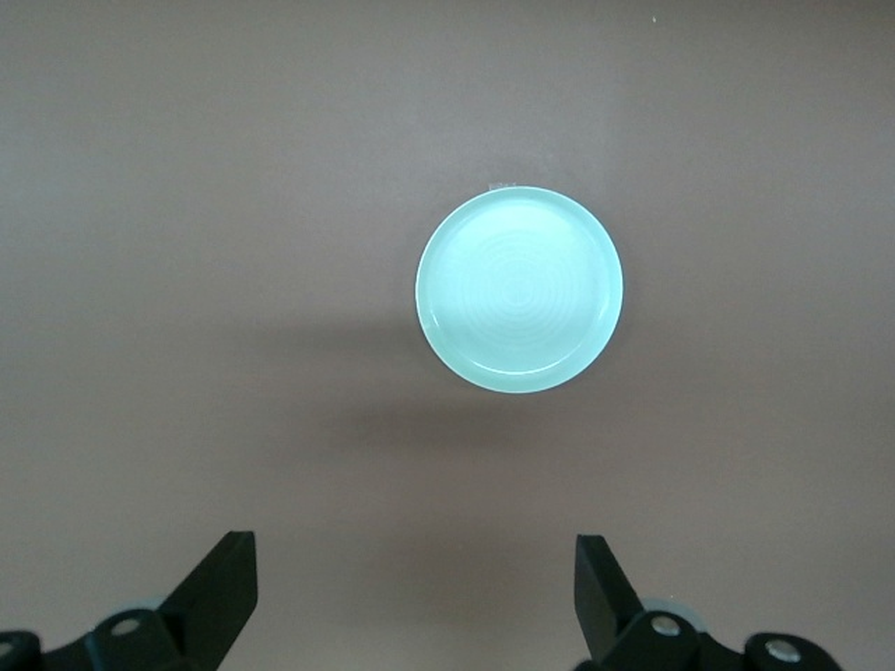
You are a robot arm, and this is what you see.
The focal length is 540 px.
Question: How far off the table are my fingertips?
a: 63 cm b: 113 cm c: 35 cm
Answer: c

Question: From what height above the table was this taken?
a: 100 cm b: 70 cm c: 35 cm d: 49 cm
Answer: d

